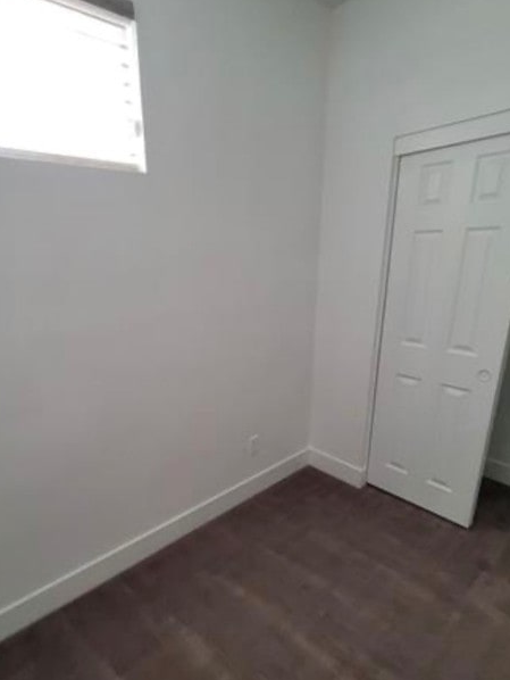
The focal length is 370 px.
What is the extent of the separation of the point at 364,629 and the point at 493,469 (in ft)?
5.39

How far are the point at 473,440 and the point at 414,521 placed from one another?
23.3 inches

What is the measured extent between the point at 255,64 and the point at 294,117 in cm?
35

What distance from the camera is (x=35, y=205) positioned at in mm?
1331

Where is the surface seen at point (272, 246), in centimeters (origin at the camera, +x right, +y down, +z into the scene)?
(9, -54, 218)

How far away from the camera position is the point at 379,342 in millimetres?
2314

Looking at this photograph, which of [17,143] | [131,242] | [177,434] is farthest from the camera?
[177,434]

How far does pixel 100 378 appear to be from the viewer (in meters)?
1.58

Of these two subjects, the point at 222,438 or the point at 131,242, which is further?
the point at 222,438

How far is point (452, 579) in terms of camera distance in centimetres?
177

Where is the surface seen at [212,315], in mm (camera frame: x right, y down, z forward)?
(-224, -126, 1953)

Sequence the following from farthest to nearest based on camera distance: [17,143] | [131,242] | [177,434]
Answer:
[177,434]
[131,242]
[17,143]

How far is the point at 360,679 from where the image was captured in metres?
1.33

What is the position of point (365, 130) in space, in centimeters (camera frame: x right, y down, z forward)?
(62, -119, 218)

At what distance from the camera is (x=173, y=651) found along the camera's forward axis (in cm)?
142

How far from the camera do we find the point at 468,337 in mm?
1975

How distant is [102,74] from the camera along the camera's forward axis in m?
1.49

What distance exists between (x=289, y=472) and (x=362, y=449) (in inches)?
21.4

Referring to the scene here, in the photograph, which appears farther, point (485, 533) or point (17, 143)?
point (485, 533)

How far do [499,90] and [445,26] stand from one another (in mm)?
422

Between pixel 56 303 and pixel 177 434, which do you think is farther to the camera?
pixel 177 434

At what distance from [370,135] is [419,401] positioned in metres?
1.54

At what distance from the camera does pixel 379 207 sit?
2172mm
